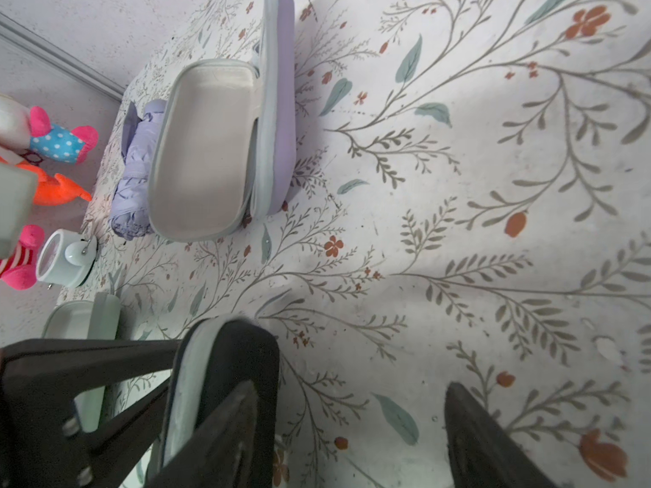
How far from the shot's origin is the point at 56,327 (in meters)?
0.405

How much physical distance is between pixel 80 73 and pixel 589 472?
1028mm

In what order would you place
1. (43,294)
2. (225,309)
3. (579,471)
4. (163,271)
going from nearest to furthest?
(579,471), (225,309), (163,271), (43,294)

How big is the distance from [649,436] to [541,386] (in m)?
0.029

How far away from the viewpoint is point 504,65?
141mm

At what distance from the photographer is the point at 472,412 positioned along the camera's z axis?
77mm

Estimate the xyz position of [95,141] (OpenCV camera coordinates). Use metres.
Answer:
(-0.497, -0.208, 0.661)

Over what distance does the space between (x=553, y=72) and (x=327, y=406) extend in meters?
0.197

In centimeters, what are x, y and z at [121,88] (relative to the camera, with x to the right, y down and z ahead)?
(-52.8, -37.9, 78.3)

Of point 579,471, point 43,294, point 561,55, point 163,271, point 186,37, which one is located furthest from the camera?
point 43,294

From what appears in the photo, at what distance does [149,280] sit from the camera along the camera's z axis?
13.79 inches

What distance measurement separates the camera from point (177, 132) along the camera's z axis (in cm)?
28.0

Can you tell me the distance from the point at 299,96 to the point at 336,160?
8.7 centimetres

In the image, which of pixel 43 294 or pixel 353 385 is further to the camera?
pixel 43 294

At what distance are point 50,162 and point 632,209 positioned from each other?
867 millimetres

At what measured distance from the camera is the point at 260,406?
140 mm

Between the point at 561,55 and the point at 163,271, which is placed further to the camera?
the point at 163,271

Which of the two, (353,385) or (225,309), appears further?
(225,309)

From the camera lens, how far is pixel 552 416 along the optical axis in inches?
3.89

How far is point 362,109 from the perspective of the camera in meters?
0.199

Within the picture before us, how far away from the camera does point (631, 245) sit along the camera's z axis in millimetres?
95

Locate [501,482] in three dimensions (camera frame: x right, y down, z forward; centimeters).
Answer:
(3.9, 4.9, 6.0)

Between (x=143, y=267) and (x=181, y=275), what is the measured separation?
3.96 inches
